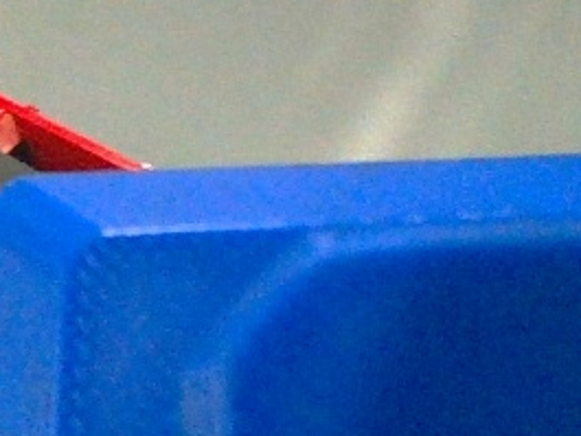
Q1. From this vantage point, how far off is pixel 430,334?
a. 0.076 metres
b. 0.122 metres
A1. a. 0.076 metres

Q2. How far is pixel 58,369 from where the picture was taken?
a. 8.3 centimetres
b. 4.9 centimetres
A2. a. 8.3 centimetres

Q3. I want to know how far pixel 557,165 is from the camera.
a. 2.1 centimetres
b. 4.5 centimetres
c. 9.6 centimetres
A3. c. 9.6 centimetres

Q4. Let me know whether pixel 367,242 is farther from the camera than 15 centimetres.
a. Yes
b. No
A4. b. No

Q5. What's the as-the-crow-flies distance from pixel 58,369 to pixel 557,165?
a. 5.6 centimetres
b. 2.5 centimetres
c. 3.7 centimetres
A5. a. 5.6 centimetres

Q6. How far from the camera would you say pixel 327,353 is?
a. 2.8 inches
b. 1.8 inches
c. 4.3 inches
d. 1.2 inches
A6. a. 2.8 inches

